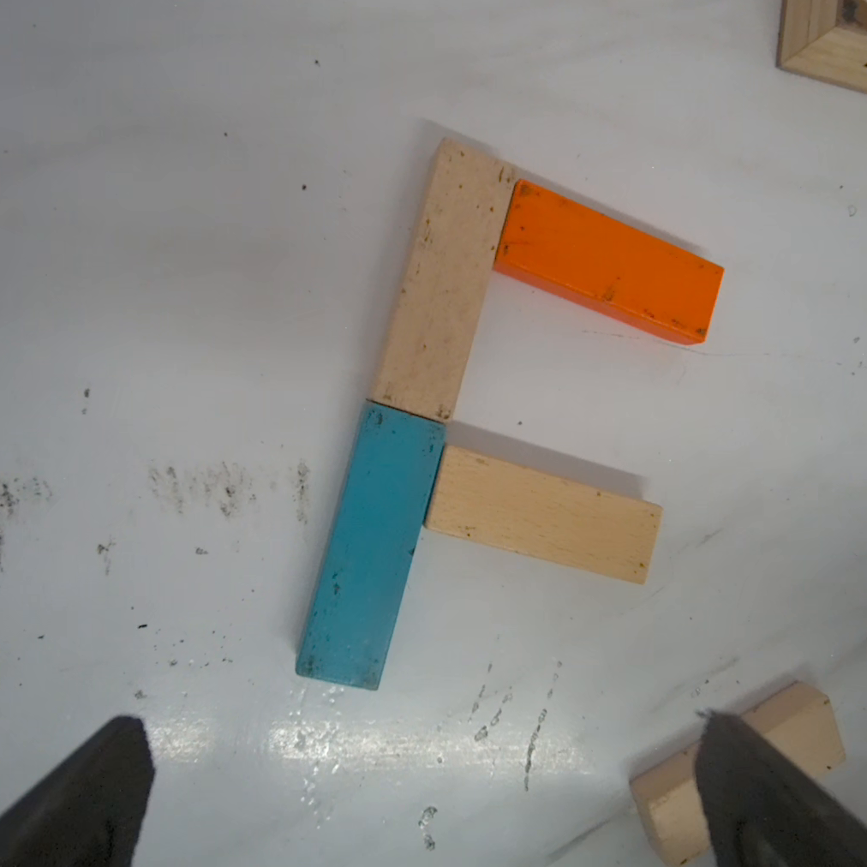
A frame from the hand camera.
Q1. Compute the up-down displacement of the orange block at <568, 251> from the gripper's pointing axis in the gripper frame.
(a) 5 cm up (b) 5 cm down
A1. a

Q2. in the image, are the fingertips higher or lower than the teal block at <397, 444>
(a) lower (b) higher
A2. a

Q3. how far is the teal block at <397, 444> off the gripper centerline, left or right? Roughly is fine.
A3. 1 cm to the left.

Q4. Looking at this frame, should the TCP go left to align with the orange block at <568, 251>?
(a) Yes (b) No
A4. b

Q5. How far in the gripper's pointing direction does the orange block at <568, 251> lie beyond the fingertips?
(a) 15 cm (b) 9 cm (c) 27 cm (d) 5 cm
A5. a

